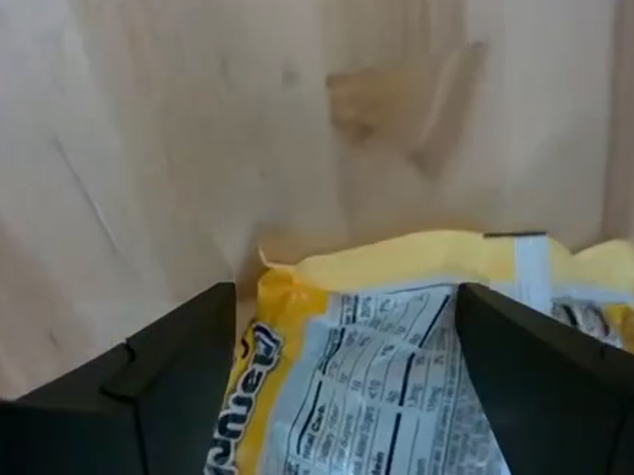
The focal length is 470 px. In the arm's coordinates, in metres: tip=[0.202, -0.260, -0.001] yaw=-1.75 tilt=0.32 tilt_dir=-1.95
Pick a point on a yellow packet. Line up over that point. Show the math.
Yellow packet: pixel (422, 360)
Spot straight below the gripper: (352, 300)
Offset right in the image: about 0.009 m
Offset up in the image: about -0.006 m
Image right, in the arm's axes = (cos(yaw), sin(yaw)) = (cos(-1.75), sin(-1.75)) = (-0.178, -0.984)
Image up, in the arm's axes = (-sin(yaw), cos(yaw)) = (0.984, -0.178)
Move = offset right * image right + offset up * image up = 0.009 * (-0.178, -0.984) + (-0.006) * (0.984, -0.178) = (-0.008, -0.008) m
Goal = tip + move = (0.202, -0.260) + (-0.008, -0.008) = (0.194, -0.268) m
Distance to move = sqrt((-0.008)^2 + (-0.008)^2) = 0.011 m
Already lined up (within 0.02 m)? 0.011 < 0.02, so yes
